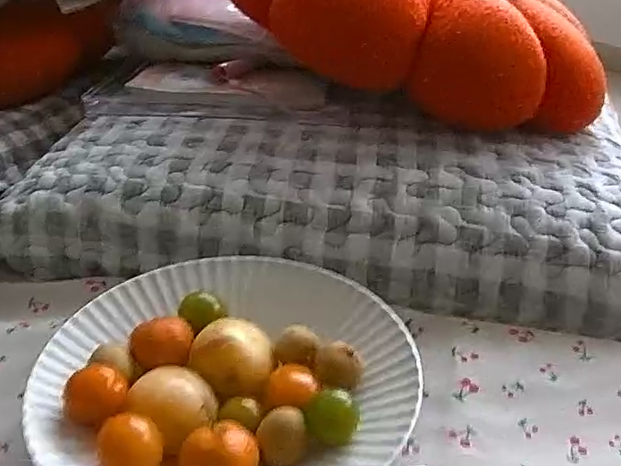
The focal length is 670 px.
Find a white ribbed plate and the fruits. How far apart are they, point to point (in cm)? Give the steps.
White ribbed plate: pixel (390, 343), depth: about 35.5 cm
Fruits: pixel (205, 401), depth: about 33.5 cm
Gap across the image: about 10.4 cm
Depth gap = 35.5 - 33.5 = 2.0 cm
Distance = sqrt(gap across the image^2 + depth gap^2) = sqrt(10.4^2 + 2.0^2) = 10.6 cm
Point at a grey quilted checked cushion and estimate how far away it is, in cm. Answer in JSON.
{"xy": [314, 200], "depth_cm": 44.7}
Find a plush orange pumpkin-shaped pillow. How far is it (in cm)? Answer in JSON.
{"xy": [430, 21], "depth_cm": 45.0}
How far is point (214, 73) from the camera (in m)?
0.596
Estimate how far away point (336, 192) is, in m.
0.448
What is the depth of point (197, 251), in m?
0.463
